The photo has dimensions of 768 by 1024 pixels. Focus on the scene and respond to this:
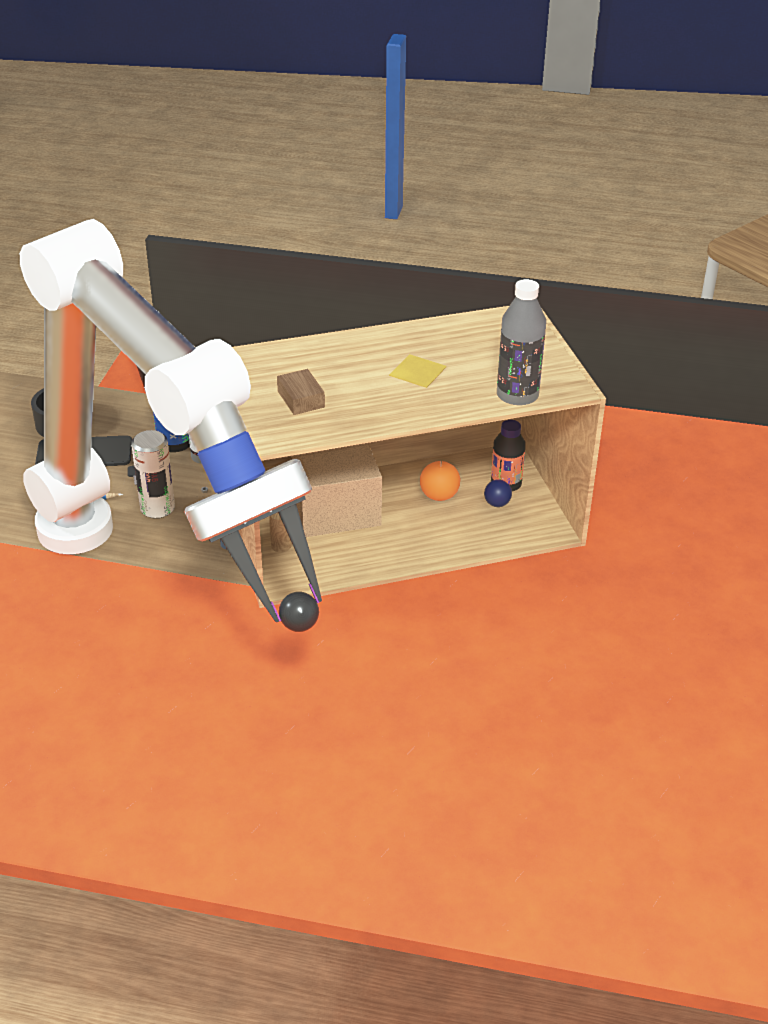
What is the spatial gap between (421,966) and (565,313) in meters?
1.149

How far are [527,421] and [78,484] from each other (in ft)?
2.326

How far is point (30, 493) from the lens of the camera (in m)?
2.003

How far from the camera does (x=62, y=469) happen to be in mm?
1934

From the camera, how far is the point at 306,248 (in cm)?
414.1

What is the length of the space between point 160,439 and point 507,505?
0.536 metres

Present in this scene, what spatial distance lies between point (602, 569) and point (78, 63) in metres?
3.950

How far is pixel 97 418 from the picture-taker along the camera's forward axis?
228.7 cm

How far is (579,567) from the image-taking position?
6.614 feet

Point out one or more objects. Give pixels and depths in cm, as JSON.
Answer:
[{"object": "cylinder", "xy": [278, 534], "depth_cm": 200.1}, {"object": "ball", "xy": [498, 493], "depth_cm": 207.9}]

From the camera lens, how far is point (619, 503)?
2130 mm

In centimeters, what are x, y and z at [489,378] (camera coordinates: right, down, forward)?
(14.7, -18.6, 191.6)

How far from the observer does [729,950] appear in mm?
1531

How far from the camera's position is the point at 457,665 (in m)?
1.862

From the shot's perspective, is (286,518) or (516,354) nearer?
(286,518)

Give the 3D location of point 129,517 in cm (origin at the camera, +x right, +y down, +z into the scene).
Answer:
(-38.8, 0.8, 209.2)

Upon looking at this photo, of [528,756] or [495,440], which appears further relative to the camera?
[495,440]

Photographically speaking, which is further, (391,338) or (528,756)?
(391,338)
